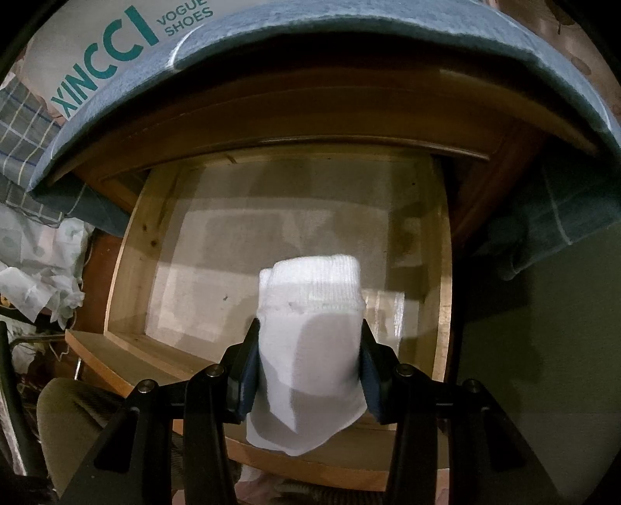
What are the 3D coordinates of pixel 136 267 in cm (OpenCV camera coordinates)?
(-23.2, 0.6, 26.0)

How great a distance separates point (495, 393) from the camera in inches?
7.55

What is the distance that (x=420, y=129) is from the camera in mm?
105

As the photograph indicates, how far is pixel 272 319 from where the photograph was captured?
9.6cm

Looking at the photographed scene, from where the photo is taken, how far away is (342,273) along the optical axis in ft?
0.33

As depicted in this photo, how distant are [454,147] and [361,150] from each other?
18.5 cm

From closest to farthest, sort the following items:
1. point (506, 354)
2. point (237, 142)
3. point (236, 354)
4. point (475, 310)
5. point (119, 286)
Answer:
point (236, 354) < point (237, 142) < point (506, 354) < point (119, 286) < point (475, 310)

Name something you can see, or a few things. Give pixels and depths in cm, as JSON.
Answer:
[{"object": "wooden drawer", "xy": [136, 248], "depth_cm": 25.8}, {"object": "white folded garment", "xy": [310, 330], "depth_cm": 9.1}]

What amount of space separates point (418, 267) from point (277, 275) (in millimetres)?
180

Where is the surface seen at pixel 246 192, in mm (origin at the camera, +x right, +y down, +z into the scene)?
(-84, -94, 300)

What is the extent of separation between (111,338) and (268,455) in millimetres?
244

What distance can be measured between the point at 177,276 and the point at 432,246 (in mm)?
302

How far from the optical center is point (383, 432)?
0.430 ft

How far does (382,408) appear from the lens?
6.5cm

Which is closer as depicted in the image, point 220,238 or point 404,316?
point 404,316

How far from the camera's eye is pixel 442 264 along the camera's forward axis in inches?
6.41

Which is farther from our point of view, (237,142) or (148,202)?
(148,202)

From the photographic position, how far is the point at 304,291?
0.10 m
